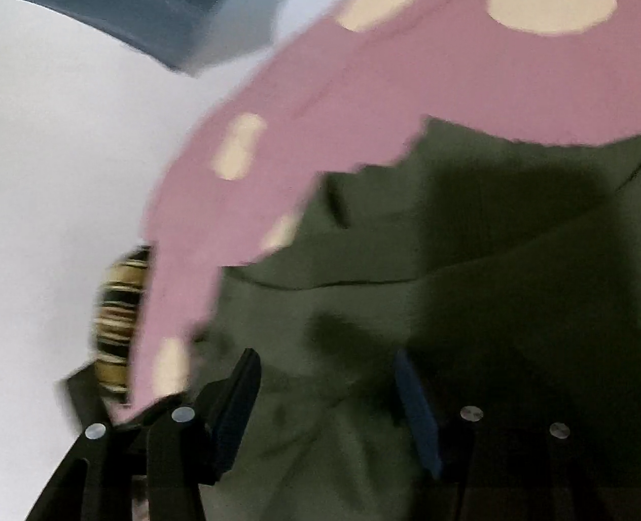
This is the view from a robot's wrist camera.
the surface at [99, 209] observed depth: 95cm
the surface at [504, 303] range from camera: 10cm
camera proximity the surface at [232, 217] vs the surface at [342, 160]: the surface at [342, 160]
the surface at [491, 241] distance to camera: 11cm
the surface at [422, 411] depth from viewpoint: 8cm
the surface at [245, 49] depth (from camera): 59cm
